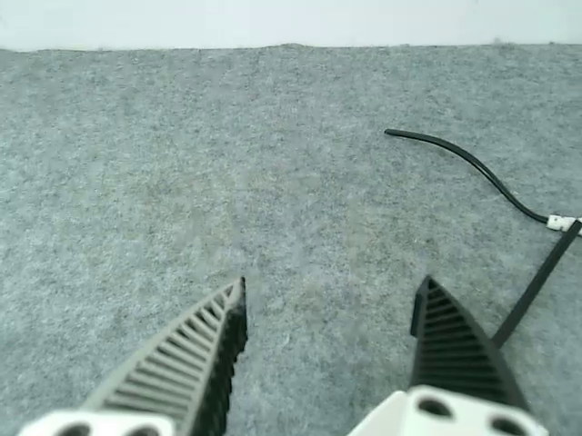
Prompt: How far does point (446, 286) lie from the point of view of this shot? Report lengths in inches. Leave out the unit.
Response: 8.8

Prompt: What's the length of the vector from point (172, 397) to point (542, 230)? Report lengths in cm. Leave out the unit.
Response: 23.5

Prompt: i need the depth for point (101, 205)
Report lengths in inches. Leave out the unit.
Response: 10.9

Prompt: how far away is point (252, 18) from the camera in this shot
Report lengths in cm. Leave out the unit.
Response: 39.1

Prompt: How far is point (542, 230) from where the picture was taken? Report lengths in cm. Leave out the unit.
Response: 24.0

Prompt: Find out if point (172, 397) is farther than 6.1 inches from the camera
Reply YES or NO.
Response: NO.

